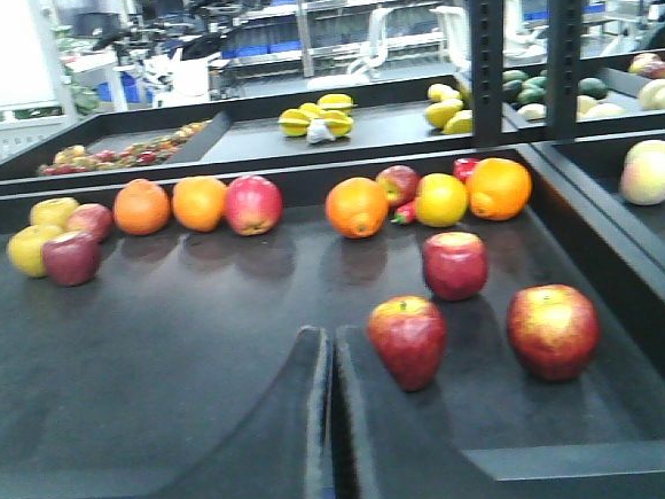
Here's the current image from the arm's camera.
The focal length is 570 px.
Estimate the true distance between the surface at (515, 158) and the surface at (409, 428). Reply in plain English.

~94.8 cm

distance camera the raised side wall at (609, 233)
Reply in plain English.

Looks like 62.1 cm.

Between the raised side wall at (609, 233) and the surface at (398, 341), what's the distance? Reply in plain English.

It comes to 29.4 cm.

